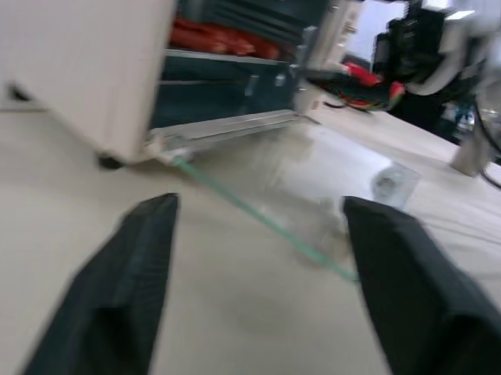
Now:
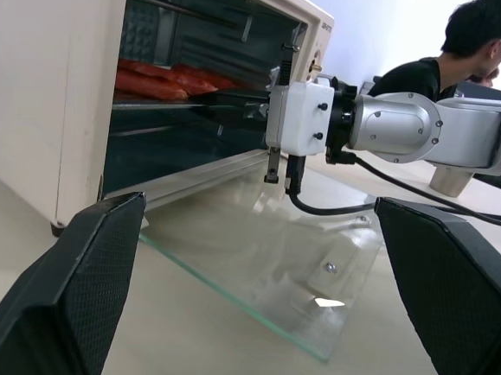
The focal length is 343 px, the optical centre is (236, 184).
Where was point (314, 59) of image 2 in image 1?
[349, 21]
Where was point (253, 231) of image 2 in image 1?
[279, 185]
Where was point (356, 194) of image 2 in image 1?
[379, 161]
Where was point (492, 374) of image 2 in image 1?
on the gripper
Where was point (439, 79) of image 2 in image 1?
hidden
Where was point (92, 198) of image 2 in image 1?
[134, 131]
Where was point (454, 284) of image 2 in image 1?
on the gripper
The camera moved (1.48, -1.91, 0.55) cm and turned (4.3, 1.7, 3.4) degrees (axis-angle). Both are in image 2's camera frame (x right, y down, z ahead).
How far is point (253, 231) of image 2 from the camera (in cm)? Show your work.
Same point in image 1: (279, 185)
Lens distortion: small
Corrected for the turn = (279, 185) rotated by (-4.3, -1.7, -3.4) degrees = (270, 208)
Parallax in y = 208 - 231 = -23 px
Pixels from centre = 208 - 184 = 24 px
Depth = (focal length · move down - pixels from centre · move ahead) / parallax = (343 · (-1.91) - 24 · 0.55) / (-23) = (-655.13 - 13.2) / (-23) = -668.33 / (-23) = 29.1 cm
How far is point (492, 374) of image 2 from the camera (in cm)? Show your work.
Same point in image 1: it moves with the camera, so can't triangulate
Depth ≈ 5.9 cm
